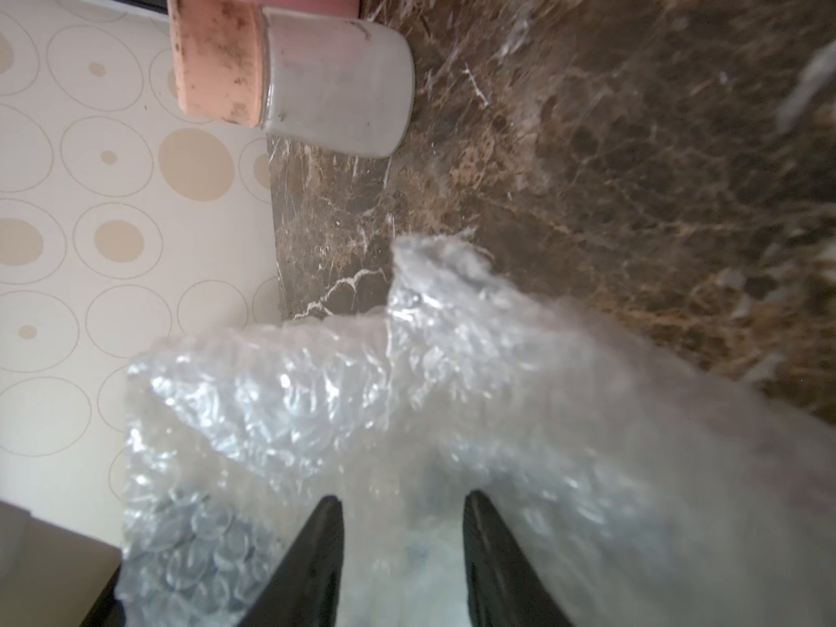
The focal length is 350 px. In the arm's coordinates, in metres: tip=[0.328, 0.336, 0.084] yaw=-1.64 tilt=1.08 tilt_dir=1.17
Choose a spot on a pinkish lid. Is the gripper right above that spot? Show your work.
Pinkish lid: pixel (215, 27)
Spot straight below the gripper: (573, 442)
Error right in the image ≈ -0.111 m
Error up in the image ≈ 0.151 m
Image right, in the arm's axes = (cos(yaw), sin(yaw)) = (cos(-1.64), sin(-1.64)) = (-0.069, -0.998)
Image up, in the arm's axes = (-sin(yaw), cos(yaw)) = (0.998, -0.069)
Move = error right * image right + error up * image up = -0.111 * (-0.069, -0.998) + 0.151 * (0.998, -0.069) = (0.158, 0.100) m
Target = tip + move = (0.328, 0.336) + (0.158, 0.100) = (0.486, 0.436) m
Length of the move = sqrt(0.158^2 + 0.100^2) = 0.187 m
Lined up (within 0.02 m)? 0.187 >= 0.02, so no
